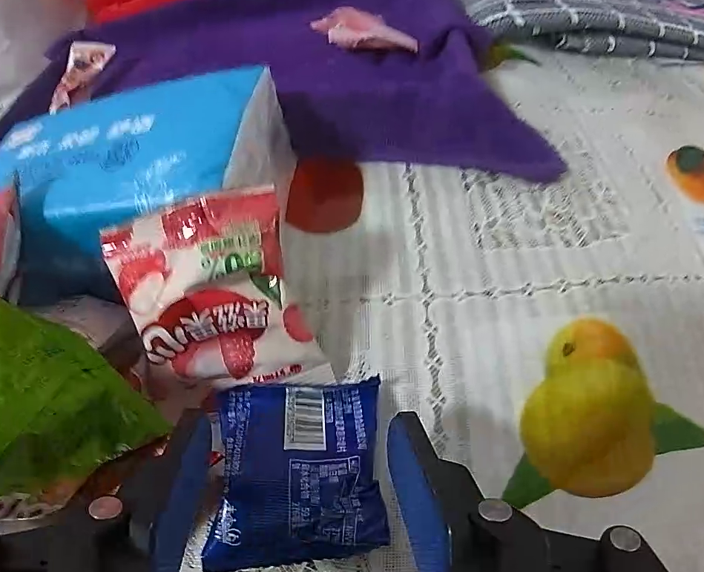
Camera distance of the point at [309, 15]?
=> 32.3 cm, roughly.
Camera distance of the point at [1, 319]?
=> 10.9 cm, roughly.
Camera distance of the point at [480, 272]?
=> 17.4 cm, roughly.
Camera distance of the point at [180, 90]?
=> 17.1 cm, roughly.
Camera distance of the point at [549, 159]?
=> 19.4 cm, roughly.
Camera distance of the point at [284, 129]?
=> 20.2 cm, roughly.
